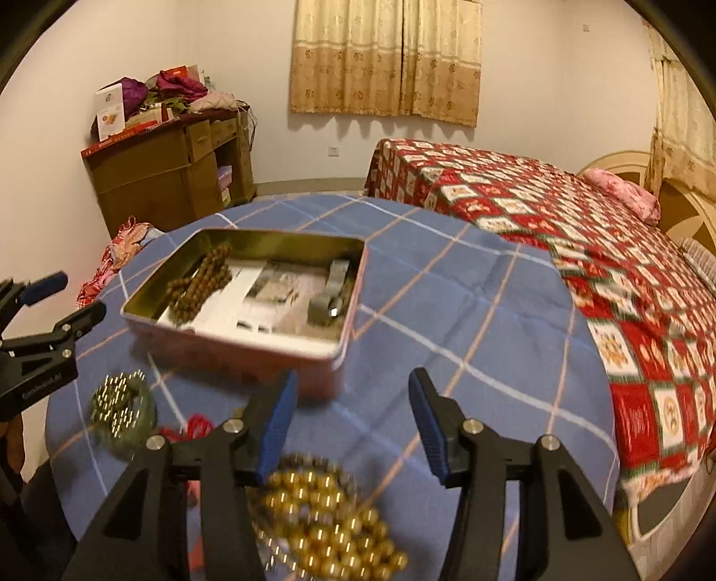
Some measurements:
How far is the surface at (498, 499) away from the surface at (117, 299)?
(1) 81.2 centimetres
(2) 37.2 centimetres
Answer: (2) 37.2 centimetres
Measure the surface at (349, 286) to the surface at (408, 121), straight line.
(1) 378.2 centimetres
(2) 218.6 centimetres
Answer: (2) 218.6 centimetres
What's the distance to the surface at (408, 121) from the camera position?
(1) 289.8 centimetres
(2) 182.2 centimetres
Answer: (2) 182.2 centimetres
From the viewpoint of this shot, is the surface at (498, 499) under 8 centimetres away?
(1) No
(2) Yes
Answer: (2) Yes
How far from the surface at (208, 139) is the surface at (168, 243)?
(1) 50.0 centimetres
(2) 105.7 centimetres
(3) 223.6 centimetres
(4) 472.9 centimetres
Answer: (2) 105.7 centimetres
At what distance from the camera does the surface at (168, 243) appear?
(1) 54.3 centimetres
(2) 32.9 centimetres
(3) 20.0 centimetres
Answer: (2) 32.9 centimetres
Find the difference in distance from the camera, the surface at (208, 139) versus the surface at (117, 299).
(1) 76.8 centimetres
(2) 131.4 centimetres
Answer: (1) 76.8 centimetres
